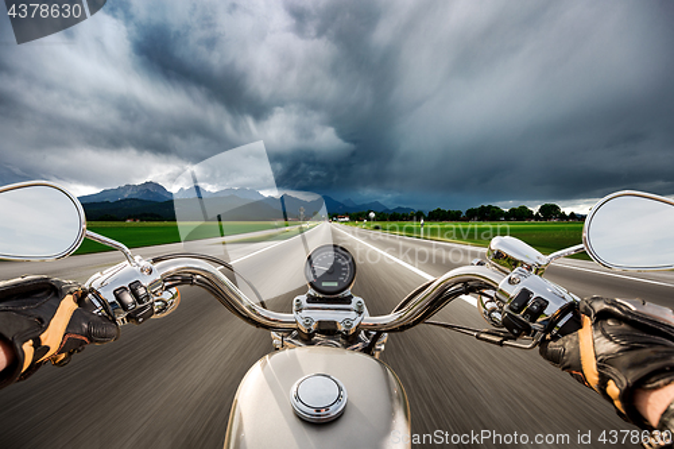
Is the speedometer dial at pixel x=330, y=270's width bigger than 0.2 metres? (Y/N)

N

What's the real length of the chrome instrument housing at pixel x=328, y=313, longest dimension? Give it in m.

0.120

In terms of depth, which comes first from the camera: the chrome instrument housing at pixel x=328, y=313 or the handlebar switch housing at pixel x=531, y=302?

handlebar switch housing

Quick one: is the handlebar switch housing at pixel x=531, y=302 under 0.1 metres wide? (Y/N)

Y

